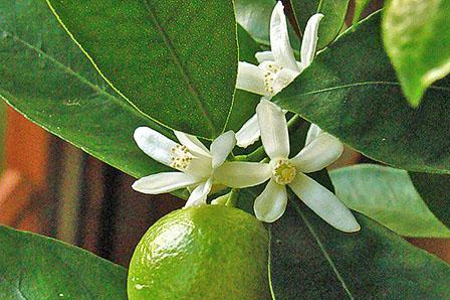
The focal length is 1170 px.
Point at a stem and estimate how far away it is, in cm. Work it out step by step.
Location: (261, 150)
Endpoints: (249, 161), (300, 118)
Apparent size = √((300 − 249)² + (161 − 118)²) = 67 px
Real size ≈ 1.5 cm
Distance = focal length × real size ÷ apparent size = 1170 × 1.5 ÷ 67 = 26.2 cm
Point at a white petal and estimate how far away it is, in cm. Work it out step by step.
Location: (323, 203)
Endpoints: (294, 179), (359, 230)
Apparent size = √((359 − 294)² + (230 − 179)²) = 83 px
Real size ≈ 1.8 cm
Distance = focal length × real size ÷ apparent size = 1170 × 1.8 ÷ 83 = 25.4 cm
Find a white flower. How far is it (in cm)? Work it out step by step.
Location: (289, 172)
Endpoints: (256, 113), (359, 229)
Apparent size = √((359 − 256)² + (229 − 113)²) = 155 px
Real size ≈ 3.4 cm
Distance = focal length × real size ÷ apparent size = 1170 × 3.4 ÷ 155 = 25.7 cm
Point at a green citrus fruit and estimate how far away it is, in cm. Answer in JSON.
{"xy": [202, 284], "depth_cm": 23.6}
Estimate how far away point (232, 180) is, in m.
0.254
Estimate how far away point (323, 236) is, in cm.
26.2
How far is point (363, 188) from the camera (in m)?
0.377
